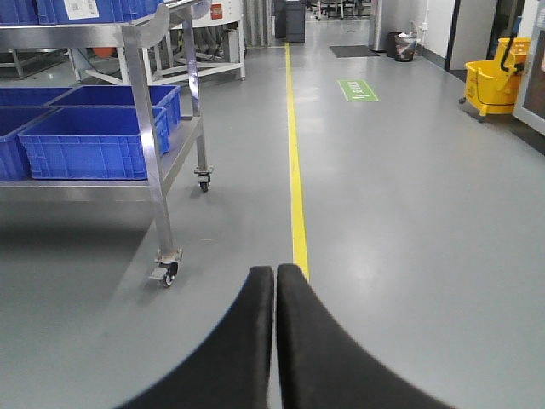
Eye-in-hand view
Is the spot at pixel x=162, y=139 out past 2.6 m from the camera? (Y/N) N.
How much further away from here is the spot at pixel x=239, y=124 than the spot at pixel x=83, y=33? About 1.94 m.
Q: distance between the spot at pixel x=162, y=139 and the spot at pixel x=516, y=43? About 2.38 m.
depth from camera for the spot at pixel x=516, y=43 About 2.72 m.
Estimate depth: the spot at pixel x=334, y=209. About 2.02 m.
